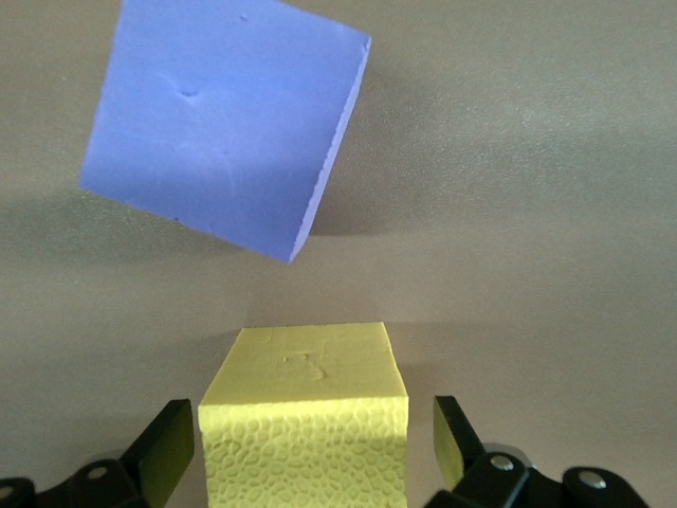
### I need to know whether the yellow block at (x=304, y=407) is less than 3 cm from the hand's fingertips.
No

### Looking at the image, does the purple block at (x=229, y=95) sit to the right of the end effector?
No

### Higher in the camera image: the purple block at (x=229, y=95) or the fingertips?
The purple block at (x=229, y=95)

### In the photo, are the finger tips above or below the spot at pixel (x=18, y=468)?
Above

